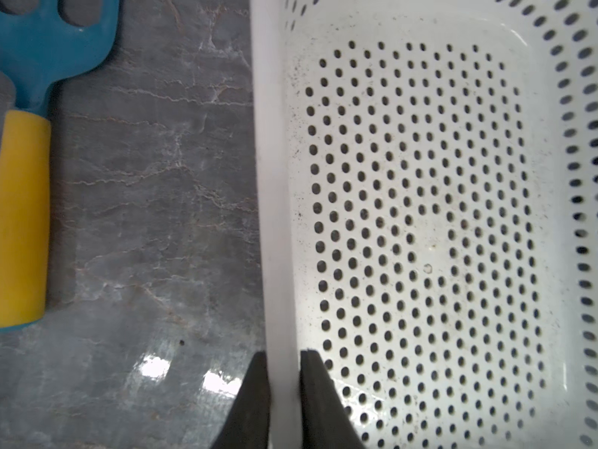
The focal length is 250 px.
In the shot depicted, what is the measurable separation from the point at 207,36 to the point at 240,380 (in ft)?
0.67

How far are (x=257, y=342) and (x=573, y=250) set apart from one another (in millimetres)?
220

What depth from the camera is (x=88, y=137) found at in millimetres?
138

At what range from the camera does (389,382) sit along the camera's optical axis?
161 mm

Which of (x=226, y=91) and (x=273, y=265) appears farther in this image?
(x=226, y=91)

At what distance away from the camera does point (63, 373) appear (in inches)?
5.31

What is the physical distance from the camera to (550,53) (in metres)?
0.18

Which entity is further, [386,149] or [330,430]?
[386,149]

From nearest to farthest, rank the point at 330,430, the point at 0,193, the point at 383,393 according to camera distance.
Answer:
the point at 330,430 < the point at 0,193 < the point at 383,393

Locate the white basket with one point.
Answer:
[274, 195]

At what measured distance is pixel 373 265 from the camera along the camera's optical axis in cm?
16.4

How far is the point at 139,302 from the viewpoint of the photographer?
0.475 feet

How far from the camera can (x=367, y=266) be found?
166mm

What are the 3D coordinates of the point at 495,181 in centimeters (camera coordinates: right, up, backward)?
(13.5, 2.8, -18.4)

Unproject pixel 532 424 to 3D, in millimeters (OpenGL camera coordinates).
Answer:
(161, -130, -190)

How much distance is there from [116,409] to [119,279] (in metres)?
0.07

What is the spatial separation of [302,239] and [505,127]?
16.2 centimetres

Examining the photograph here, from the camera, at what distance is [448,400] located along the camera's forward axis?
17.0 cm
